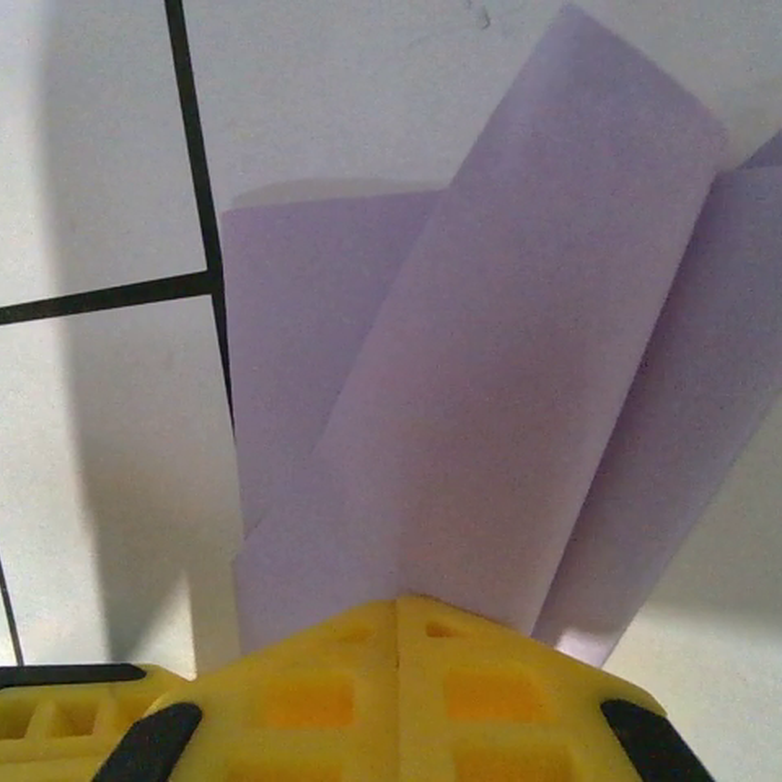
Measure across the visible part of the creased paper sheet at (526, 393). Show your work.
Actual span ≈ 3.5 cm
Edges: (379, 309), (607, 439)
Span in the image = √((607 − 379)² + (439 − 309)²) = 262 px
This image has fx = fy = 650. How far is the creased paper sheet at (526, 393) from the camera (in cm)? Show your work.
Depth = focal length × actual span ÷ span in the image = 650 × 3.5 ÷ 262 = 8.7 cm
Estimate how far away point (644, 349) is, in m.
0.072
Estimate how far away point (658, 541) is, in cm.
7.7
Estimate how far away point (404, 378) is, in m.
0.091
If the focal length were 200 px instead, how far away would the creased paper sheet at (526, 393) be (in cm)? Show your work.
Depth = focal length × actual span ÷ span in the image = 200 × 3.5 ÷ 262 = 2.7 cm
